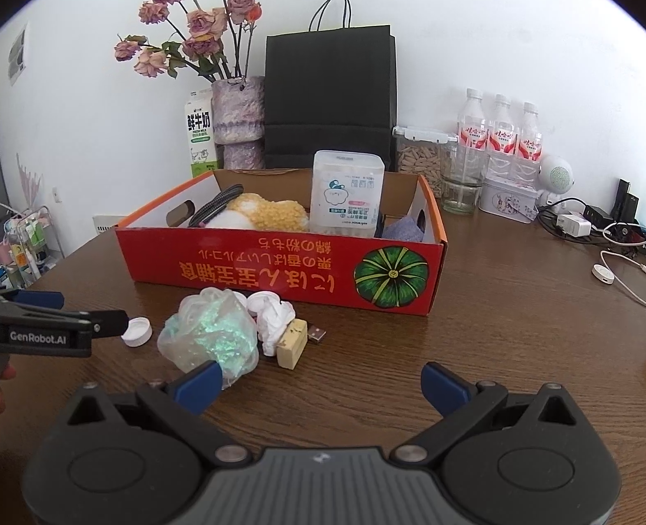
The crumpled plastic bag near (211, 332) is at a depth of 169 millimeters.
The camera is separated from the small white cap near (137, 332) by 223 millimeters.
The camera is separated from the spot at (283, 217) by 333 millimeters.
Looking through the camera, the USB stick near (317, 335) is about 232 millimeters away.
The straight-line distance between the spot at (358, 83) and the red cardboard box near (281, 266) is 410 millimeters.
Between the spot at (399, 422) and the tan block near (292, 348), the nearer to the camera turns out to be the spot at (399, 422).
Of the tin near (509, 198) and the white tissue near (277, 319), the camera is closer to the white tissue.
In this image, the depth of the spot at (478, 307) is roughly 263 millimeters.
